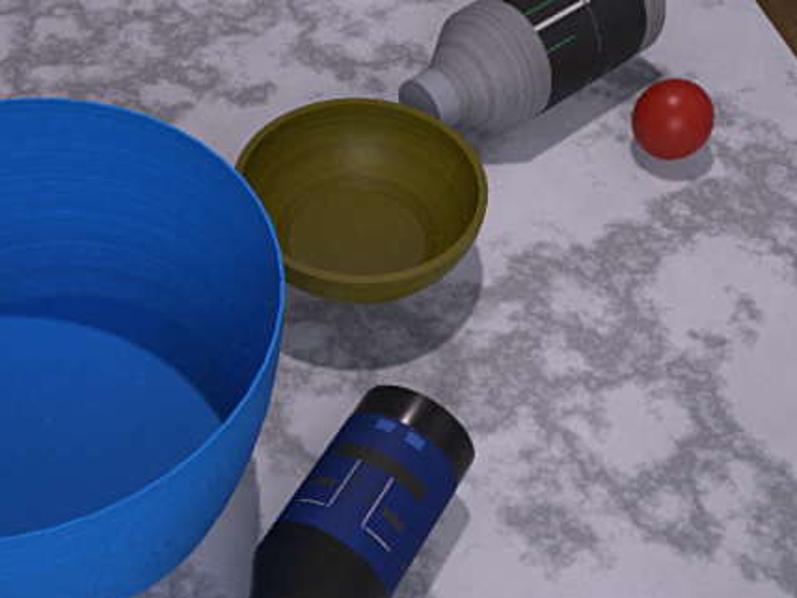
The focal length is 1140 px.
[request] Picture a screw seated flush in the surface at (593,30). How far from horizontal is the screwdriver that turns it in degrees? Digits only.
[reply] 36
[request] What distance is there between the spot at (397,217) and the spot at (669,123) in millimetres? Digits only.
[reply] 139
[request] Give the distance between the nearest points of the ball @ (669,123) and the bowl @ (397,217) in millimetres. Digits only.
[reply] 97
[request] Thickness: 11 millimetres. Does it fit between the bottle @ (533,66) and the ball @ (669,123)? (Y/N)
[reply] Y
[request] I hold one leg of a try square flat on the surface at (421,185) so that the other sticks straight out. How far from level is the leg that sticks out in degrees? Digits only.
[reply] 42
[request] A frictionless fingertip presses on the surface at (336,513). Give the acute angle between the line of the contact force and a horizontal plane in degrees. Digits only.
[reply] 85
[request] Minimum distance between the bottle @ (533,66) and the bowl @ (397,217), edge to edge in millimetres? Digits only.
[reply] 7
